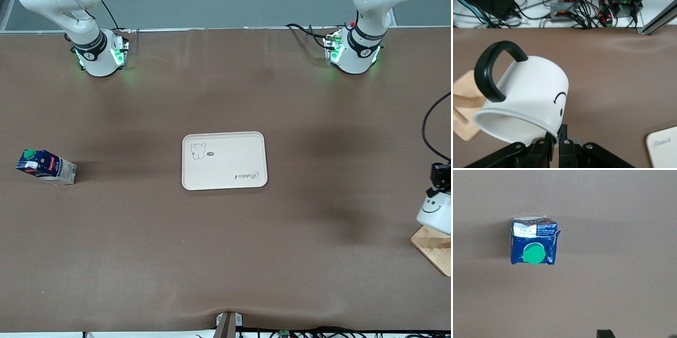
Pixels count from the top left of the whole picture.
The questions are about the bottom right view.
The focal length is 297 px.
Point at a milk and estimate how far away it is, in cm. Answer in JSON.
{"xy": [534, 241], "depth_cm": 44.6}
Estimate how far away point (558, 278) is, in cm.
66.5
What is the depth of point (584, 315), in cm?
67.8
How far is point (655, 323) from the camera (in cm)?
68.0
